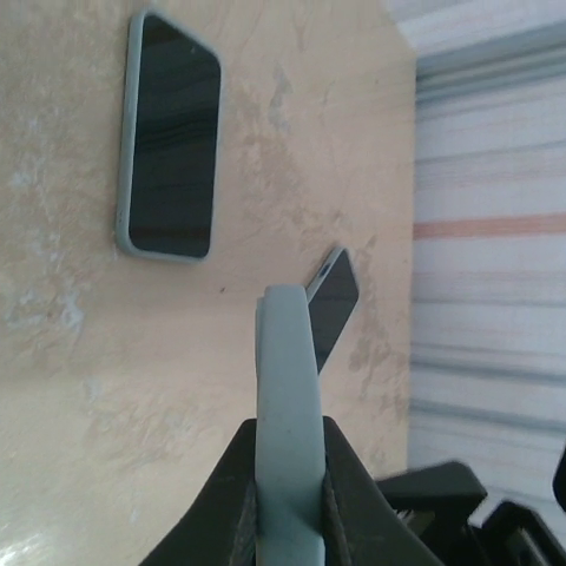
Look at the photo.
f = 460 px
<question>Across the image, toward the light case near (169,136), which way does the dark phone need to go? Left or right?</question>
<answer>left</answer>
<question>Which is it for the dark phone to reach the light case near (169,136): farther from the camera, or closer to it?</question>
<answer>closer</answer>
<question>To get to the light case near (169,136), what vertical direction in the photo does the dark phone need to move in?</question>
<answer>up</answer>
